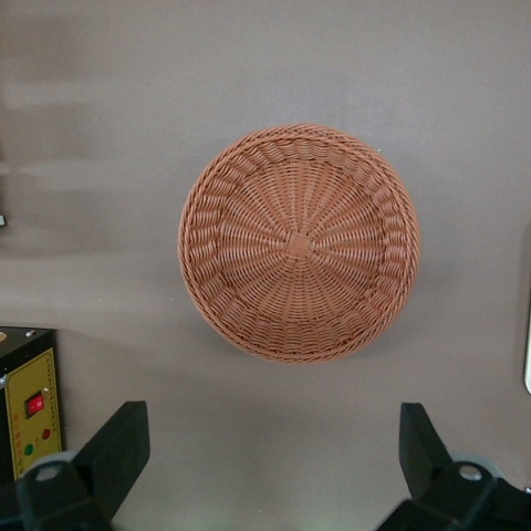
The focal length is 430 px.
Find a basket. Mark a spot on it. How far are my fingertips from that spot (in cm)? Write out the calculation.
Where the fingertips would meet: at (277, 408), depth: about 16.3 cm
Basket: at (300, 232), depth: about 55.9 cm
Ahead = object depth - fingertip depth = 55.9 - 16.3 = 39.6 cm
Right of the fingertips: about 0.0 cm
Down from the fingertips: about -10.2 cm
Total distance = sqrt(ahead^2 + right^2 + down^2) = sqrt(39.6^2 + 0.0^2 + (-10.2)^2) = 40.9 cm
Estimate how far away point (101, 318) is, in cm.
60.1
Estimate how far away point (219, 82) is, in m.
0.538
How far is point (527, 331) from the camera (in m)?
0.589
